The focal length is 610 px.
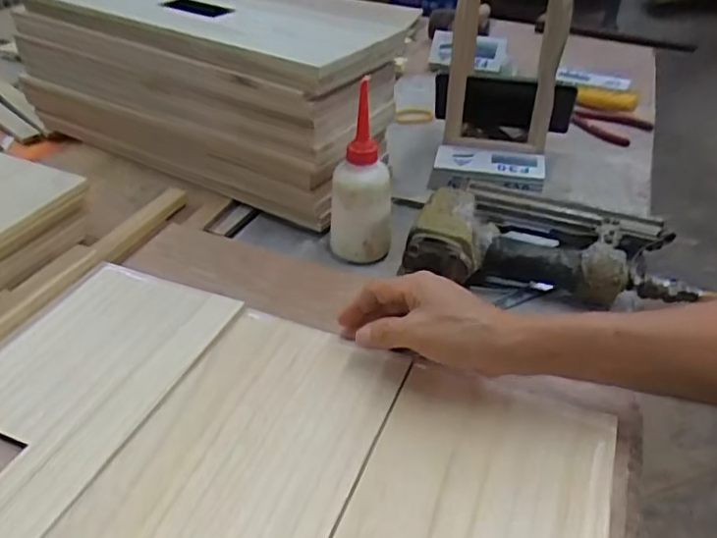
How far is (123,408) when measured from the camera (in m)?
0.442

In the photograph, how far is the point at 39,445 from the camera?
40.3cm

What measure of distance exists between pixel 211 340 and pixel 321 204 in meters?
0.208

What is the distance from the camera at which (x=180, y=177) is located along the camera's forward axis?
2.371 feet

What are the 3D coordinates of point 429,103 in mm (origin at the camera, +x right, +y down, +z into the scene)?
(118, -275, 1013)

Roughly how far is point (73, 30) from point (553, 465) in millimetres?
692

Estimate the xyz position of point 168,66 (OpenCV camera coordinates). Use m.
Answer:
(-0.201, -0.214, 0.644)

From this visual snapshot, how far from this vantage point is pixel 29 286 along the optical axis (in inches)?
21.02

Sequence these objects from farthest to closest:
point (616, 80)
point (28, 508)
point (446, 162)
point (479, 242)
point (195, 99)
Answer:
point (616, 80) > point (446, 162) > point (195, 99) > point (479, 242) > point (28, 508)

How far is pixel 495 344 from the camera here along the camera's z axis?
407 mm

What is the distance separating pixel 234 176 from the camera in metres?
0.667

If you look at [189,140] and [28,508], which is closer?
[28,508]

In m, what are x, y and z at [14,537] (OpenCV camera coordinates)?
(-0.199, 0.155, 0.352)

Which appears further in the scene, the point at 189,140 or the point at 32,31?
the point at 32,31

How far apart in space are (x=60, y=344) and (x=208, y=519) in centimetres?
21.1

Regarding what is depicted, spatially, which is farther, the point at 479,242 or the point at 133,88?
the point at 133,88

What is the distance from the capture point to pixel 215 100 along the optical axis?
2.051 ft

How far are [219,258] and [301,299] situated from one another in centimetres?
9.9

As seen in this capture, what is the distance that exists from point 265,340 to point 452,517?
20.2 centimetres

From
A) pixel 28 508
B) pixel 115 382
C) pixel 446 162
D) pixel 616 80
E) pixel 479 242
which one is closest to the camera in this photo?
pixel 28 508

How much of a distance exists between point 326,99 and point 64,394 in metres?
0.332

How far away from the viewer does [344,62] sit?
55.8 cm

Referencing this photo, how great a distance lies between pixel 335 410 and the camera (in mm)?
439
